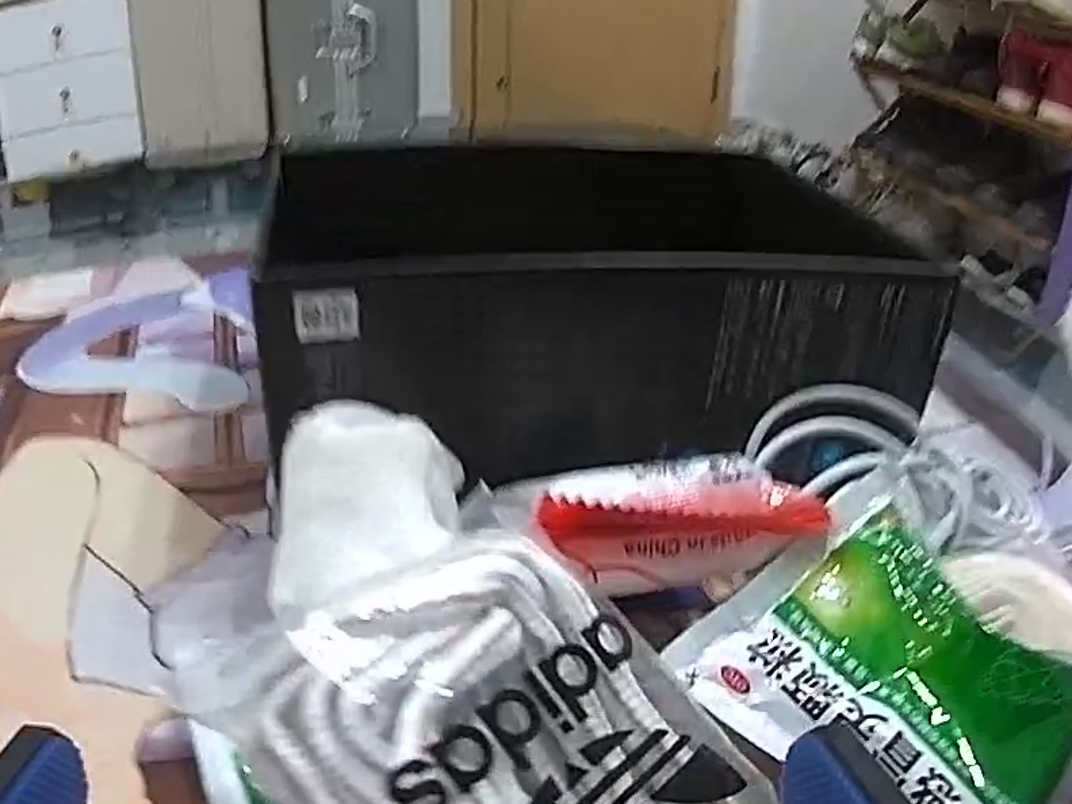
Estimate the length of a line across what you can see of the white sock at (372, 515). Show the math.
Actual span ~ 3.5 cm
Edges: (277, 507), (459, 523)
Span in pixels = sqrt((459 - 277)**2 + (523 - 507)**2) = 183 px
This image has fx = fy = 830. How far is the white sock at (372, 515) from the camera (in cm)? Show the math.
Depth = focal length * actual span / span in pixels = 830 * 3.5 / 183 = 15.9 cm
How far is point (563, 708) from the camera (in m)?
0.11
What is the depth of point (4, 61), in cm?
155.6
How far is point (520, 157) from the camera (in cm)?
25.9
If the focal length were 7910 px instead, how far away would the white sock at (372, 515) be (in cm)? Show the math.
Depth = focal length * actual span / span in pixels = 7910 * 3.5 / 183 = 151.3 cm
